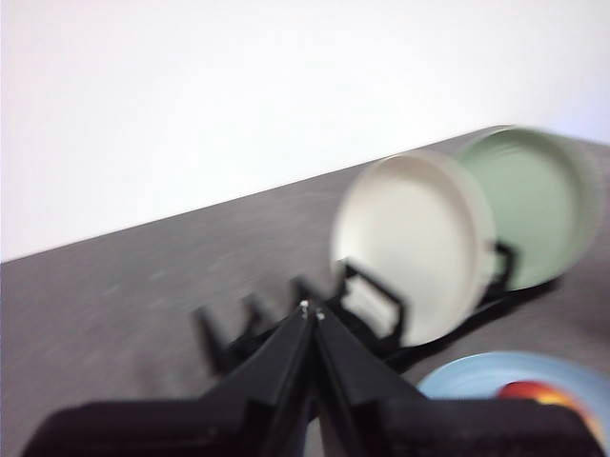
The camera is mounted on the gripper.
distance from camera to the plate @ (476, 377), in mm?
It's roughly 400 mm from the lens.

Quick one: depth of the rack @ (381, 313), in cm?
46.2 cm.

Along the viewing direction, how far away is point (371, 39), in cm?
Around 87.5 cm.

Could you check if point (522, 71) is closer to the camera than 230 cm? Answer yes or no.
yes

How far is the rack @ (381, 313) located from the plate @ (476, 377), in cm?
~10.9 cm

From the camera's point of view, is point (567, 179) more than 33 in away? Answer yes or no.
no

